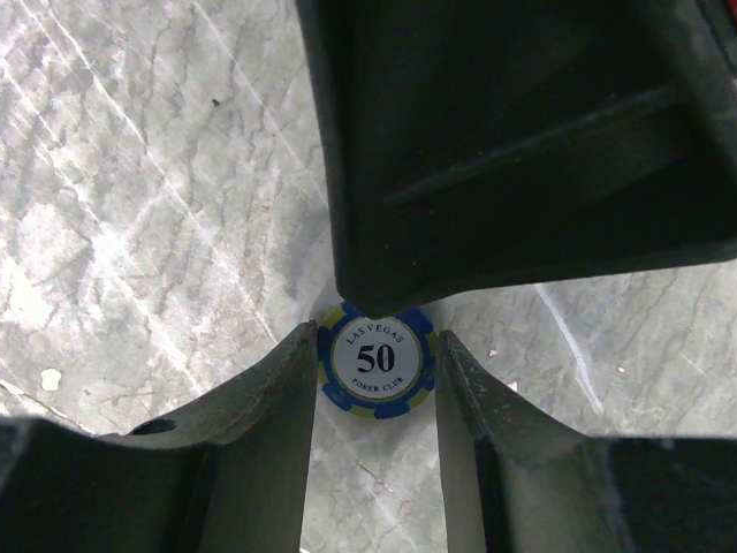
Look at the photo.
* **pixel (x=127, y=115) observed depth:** 14.3 centimeters
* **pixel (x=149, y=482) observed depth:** 4.9 centimeters
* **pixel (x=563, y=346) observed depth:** 15.7 centimeters
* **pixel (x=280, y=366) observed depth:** 10.9 centimeters
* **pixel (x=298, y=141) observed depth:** 14.5 centimeters
